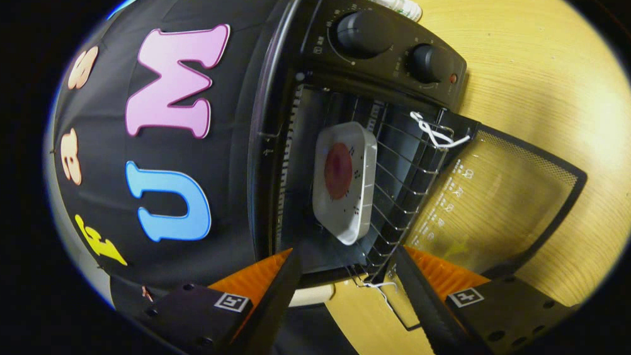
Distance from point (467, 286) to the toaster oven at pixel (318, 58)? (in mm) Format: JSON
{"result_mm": 163}
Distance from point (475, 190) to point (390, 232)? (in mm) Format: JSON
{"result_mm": 108}
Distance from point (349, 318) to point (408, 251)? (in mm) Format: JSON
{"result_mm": 453}
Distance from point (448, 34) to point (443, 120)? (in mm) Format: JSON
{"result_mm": 143}
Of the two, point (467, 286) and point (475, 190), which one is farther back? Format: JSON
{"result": "point (475, 190)"}
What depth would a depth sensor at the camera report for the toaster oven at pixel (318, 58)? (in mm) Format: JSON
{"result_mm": 98}
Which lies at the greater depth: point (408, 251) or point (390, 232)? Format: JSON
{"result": "point (390, 232)"}
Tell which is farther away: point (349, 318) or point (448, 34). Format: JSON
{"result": "point (349, 318)"}
